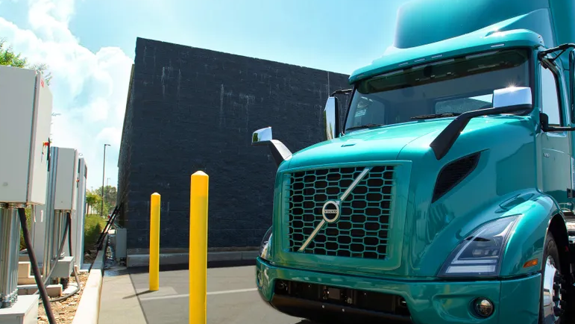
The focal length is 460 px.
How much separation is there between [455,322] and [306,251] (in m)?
1.19

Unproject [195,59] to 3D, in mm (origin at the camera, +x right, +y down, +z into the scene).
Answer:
(-2287, -2565, 12167)

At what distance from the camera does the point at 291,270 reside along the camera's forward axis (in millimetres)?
3518

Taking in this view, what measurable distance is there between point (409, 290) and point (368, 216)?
57 cm

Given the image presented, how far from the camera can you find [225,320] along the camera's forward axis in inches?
200

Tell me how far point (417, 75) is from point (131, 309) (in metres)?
4.31

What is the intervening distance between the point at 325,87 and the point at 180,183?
5.08 metres

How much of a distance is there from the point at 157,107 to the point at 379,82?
806cm

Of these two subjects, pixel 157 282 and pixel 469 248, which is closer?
pixel 469 248

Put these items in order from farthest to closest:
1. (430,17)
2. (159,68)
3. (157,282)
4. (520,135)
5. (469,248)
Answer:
(159,68)
(157,282)
(430,17)
(520,135)
(469,248)

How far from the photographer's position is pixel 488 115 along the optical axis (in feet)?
12.0

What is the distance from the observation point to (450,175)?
308 centimetres

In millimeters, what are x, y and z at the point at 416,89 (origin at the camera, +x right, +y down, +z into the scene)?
(1267, -711, 4480)

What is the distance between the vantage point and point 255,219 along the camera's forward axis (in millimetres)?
12411

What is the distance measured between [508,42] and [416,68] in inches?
34.2

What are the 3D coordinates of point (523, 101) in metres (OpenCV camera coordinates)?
(1.95, -0.50, 3.69)

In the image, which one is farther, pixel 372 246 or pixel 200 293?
pixel 200 293

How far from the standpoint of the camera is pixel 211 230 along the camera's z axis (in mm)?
11903

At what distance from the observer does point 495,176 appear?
3.25 meters

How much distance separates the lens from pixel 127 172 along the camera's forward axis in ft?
42.5

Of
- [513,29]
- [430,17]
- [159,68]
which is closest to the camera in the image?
[513,29]

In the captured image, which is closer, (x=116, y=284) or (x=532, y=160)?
(x=532, y=160)

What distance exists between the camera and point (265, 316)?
522 centimetres
